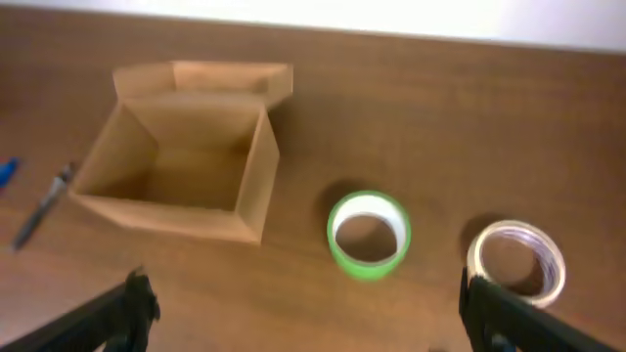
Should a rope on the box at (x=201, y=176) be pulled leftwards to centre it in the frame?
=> no
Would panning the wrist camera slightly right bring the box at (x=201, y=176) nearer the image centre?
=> no
